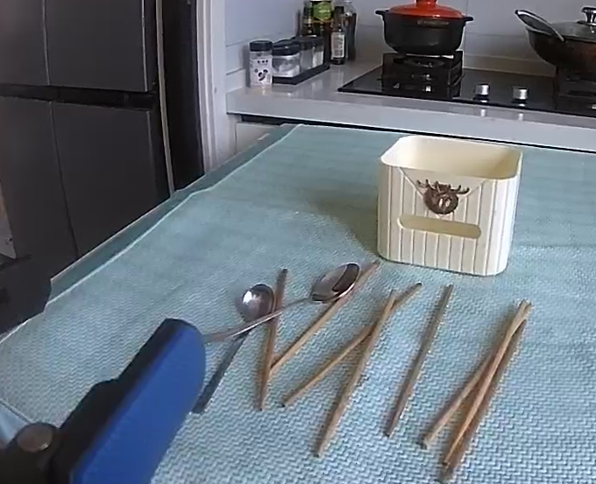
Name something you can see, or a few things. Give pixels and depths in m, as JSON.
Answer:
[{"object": "spoons", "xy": [257, 302], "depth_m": 0.569}, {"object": "holder box", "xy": [449, 205], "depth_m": 0.591}, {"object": "chopsticks", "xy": [421, 357], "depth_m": 0.494}, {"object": "cloth", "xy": [592, 475], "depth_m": 0.343}]

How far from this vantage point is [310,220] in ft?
2.536

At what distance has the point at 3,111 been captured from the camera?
5.279 feet

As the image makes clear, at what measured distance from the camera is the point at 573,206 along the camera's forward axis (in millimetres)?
764

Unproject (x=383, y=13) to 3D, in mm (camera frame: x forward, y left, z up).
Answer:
(1282, -205, 584)

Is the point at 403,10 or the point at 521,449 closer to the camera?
the point at 521,449

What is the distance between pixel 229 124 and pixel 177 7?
0.308 metres

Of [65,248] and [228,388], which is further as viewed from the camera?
[65,248]

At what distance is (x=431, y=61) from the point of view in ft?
4.191

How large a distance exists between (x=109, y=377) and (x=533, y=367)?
0.404m

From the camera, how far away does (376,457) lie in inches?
15.62

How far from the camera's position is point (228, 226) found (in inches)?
30.26

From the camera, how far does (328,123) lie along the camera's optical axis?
117.4 centimetres

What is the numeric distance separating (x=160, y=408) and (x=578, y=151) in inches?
41.75

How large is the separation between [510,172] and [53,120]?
4.456 feet

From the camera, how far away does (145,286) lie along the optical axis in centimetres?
63.4

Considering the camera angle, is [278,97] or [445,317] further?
[278,97]

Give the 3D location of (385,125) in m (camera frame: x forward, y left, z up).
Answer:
(1.115, -0.183, 0.247)
